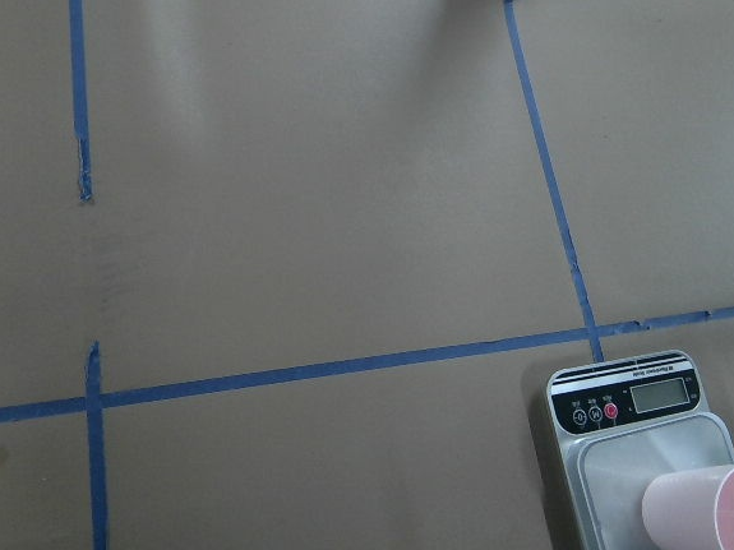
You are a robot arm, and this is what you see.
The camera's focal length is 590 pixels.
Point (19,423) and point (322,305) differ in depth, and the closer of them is point (19,423).
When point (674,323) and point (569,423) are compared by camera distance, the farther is point (674,323).
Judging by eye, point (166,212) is four hundred fifty-three millimetres from the camera.
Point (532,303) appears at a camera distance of five hundred ten millimetres.
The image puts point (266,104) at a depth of four hundred ninety-seven millimetres.
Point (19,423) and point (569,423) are three hundred ninety-eight millimetres apart.
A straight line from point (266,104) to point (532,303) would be two hundred eighty-three millimetres long.
